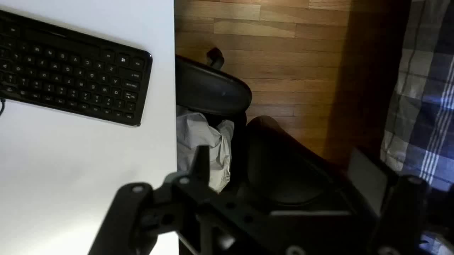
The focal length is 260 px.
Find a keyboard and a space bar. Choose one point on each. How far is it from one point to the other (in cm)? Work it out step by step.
Keyboard: at (73, 73), depth ≈ 43.9 cm
Space bar: at (51, 40), depth ≈ 41.7 cm
Offset across the image ≈ 5.3 cm
Depth offset = 43.9 - 41.7 = 2.2 cm
Distance = √(offset across the image² + depth offset²) = √(5.3² + 2.2²) = 5.7 cm
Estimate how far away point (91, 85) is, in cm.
44.6
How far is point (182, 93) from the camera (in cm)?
54.5
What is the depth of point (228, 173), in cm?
77.0
